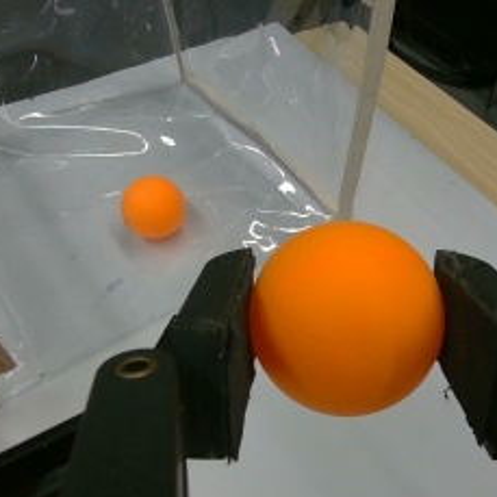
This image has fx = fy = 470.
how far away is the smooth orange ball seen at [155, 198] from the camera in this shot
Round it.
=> It's roughly 29 centimeters from the lens.
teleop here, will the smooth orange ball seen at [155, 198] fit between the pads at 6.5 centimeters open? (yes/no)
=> Yes.
